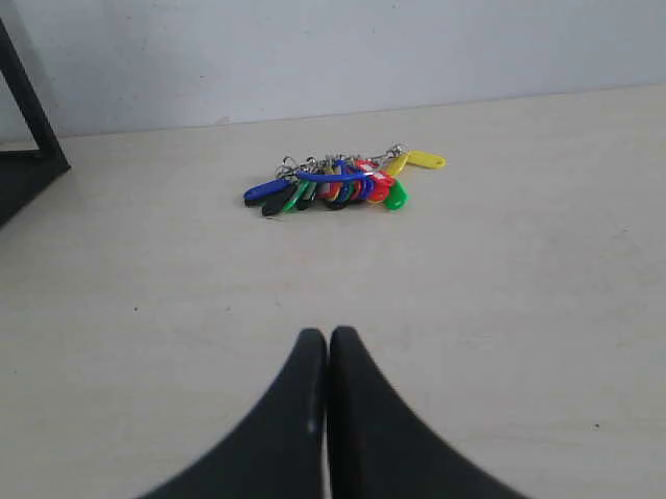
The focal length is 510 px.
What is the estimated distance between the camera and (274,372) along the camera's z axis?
34.0 centimetres

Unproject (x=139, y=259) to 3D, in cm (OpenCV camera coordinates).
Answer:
(-17.3, 2.8, 46.6)

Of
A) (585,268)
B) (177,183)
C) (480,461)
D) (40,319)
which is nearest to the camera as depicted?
(480,461)

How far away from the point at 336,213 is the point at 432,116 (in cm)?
22.8

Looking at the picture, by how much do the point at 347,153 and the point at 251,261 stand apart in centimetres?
20.0

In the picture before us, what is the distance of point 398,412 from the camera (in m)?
0.082

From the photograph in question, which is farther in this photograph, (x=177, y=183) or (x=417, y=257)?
(x=177, y=183)

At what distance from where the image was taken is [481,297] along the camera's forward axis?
1.218ft

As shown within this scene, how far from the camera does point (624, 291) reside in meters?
0.359

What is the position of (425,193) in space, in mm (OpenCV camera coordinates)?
(90, -34, 494)

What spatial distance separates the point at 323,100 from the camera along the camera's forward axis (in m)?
0.667

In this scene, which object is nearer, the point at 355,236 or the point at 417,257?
the point at 417,257

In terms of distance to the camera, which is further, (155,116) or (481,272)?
(155,116)

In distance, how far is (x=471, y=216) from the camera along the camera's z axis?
0.454m

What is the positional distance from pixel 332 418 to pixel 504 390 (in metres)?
0.240

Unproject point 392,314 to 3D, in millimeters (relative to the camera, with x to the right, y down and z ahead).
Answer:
(44, 62, 369)

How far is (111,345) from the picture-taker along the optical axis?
38.0 cm

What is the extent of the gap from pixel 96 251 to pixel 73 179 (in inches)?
7.04

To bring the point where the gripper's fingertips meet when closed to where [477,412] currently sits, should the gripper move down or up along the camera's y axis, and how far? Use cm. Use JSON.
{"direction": "down", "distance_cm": 7.4}

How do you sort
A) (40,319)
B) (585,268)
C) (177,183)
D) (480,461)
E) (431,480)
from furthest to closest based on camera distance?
1. (177,183)
2. (40,319)
3. (585,268)
4. (480,461)
5. (431,480)

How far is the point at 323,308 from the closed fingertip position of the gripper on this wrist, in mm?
265

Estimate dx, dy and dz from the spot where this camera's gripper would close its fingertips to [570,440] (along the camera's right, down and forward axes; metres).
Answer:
(0.128, 0.081, 0.157)

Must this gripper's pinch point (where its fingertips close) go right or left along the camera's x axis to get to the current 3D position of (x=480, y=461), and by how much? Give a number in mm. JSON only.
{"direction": "right", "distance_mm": 79}

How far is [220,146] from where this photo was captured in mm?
645

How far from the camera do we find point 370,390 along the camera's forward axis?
0.288 ft

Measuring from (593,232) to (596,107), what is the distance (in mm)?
250

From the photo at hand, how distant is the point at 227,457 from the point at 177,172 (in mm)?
566
